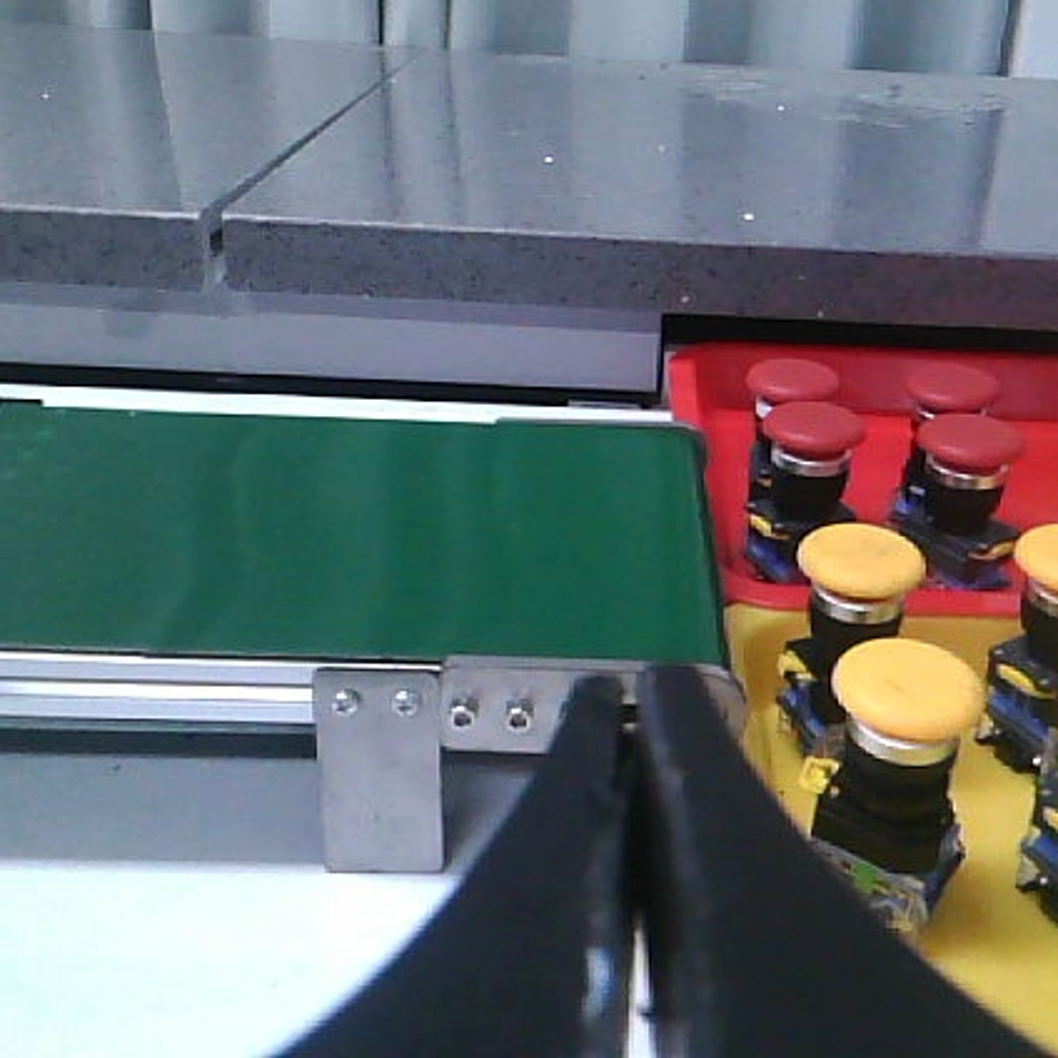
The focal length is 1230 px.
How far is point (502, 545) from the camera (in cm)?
37.9
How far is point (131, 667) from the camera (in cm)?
32.1
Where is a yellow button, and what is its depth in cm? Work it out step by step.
Pixel: (912, 689)
Edge pixels: (835, 666), (977, 713)
Apparent size = √((977 − 835)² + (713 − 666)²) = 150 px
Real size ≈ 3.7 cm
Distance from the camera = focal length × real size ÷ apparent size = 1230 × 3.7 ÷ 150 = 30.3 cm
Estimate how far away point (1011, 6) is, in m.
1.189
